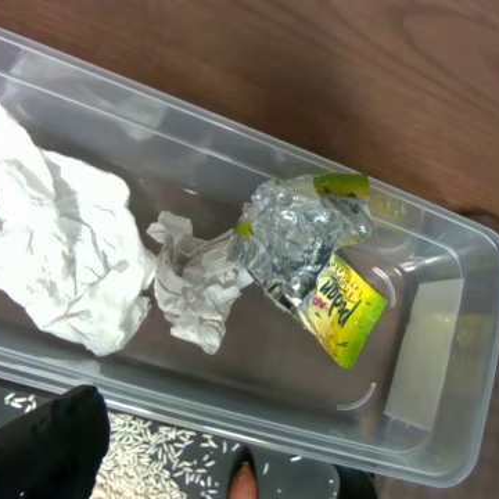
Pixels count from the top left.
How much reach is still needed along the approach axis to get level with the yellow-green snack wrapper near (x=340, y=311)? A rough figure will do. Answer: I'd say 18cm.
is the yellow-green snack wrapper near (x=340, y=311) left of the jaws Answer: no
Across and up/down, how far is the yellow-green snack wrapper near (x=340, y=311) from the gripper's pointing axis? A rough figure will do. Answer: Shift 1cm to the right and 9cm down.
